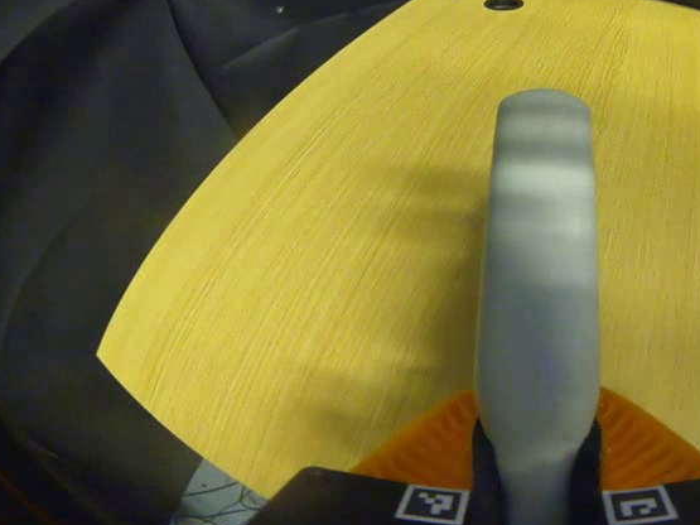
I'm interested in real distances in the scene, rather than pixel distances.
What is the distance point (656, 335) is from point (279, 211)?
27.7 cm

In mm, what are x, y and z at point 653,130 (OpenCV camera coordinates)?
(242, -123, 243)

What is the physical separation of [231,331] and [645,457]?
0.25 m

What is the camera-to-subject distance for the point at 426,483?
9.0cm

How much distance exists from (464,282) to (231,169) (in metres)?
0.25

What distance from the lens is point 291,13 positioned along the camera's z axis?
57.8 cm

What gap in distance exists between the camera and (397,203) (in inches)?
11.19

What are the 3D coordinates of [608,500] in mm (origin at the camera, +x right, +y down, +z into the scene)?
(46, 63, 61)

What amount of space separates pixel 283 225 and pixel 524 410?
0.24 metres

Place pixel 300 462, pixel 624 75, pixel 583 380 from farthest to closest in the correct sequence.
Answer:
1. pixel 624 75
2. pixel 300 462
3. pixel 583 380

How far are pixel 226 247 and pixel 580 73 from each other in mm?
370

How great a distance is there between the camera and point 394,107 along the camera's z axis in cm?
34.6

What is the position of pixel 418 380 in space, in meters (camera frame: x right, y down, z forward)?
(0.032, 0.074, 0.214)

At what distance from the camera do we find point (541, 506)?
8.8 cm

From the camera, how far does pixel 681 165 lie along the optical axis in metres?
0.22

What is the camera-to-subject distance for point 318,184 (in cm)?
31.7

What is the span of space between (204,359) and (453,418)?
7.94 inches

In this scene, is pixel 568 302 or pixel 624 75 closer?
pixel 568 302

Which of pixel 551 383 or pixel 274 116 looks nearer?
pixel 551 383

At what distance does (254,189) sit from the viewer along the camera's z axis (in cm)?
33.5

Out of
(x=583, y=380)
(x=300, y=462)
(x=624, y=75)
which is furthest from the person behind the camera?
(x=624, y=75)

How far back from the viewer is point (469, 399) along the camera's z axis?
130mm
